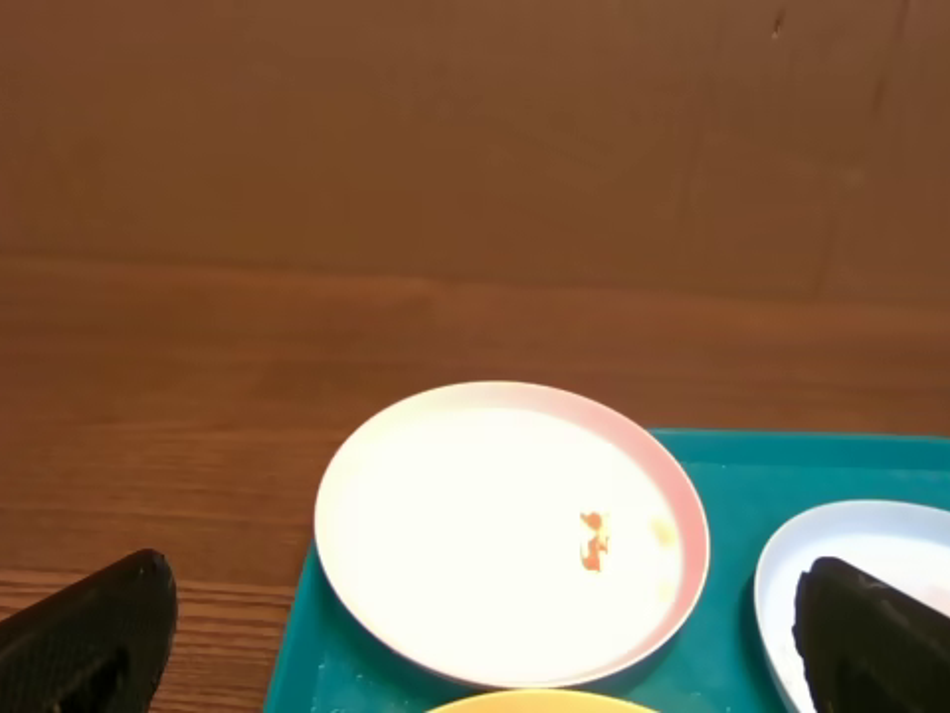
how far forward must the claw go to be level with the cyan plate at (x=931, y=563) 17.4 cm in the pointing direction.
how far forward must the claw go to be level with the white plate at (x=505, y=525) 18.5 cm in the pointing direction.
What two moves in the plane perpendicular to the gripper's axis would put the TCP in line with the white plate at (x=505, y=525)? It's 0.9 cm right and 14.7 cm down in the gripper's frame.
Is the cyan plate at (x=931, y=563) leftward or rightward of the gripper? Easy: right.
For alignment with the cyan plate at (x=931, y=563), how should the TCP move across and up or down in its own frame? To center the cyan plate at (x=931, y=563) on the tool axis, the gripper moves 22.5 cm right and 16.2 cm down.
